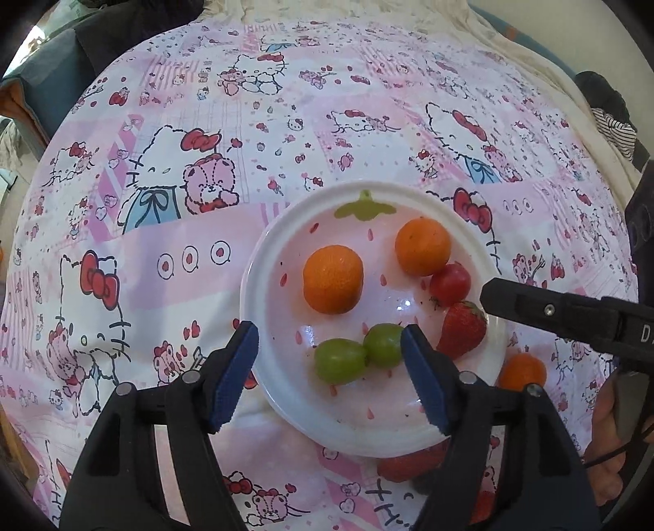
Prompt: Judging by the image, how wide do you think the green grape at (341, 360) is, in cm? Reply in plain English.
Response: The green grape at (341, 360) measures 3.1 centimeters across.

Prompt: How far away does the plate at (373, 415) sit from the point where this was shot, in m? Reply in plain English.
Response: Measured from the camera, the plate at (373, 415) is 0.142 meters away.

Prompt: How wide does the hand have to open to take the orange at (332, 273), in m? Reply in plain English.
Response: Measured across, the orange at (332, 273) comes to 0.036 meters.

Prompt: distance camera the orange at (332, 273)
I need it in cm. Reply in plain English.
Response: The orange at (332, 273) sits 14.5 centimeters from the camera.

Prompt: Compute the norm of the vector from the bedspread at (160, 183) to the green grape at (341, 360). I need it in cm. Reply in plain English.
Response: The estimated distance from the green grape at (341, 360) to the bedspread at (160, 183) is 18.8 centimeters.

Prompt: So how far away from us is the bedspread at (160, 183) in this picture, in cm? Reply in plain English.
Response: Looking through the camera, the bedspread at (160, 183) is about 16.3 centimeters away.

